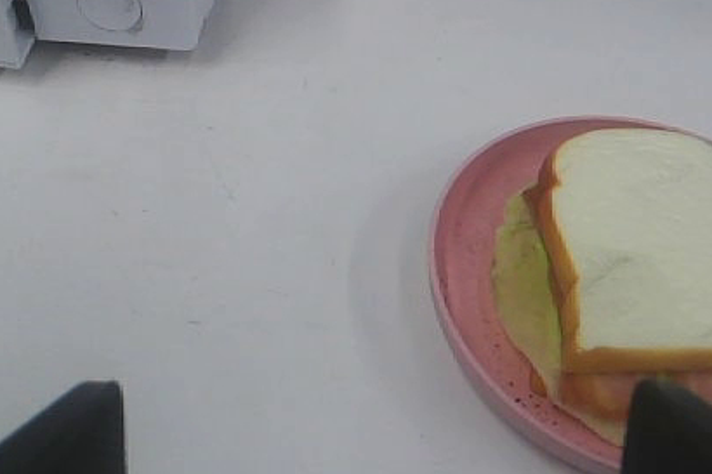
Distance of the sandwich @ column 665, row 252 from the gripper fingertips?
approximately 31 centimeters
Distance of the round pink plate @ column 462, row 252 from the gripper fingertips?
approximately 32 centimeters
